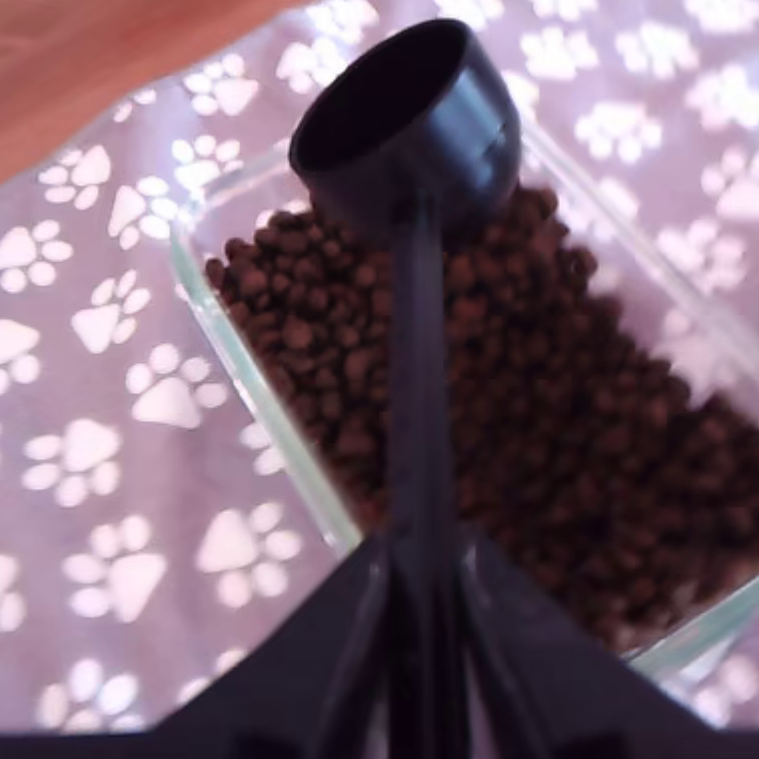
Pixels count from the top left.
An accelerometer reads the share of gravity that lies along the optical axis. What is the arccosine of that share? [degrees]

31 degrees

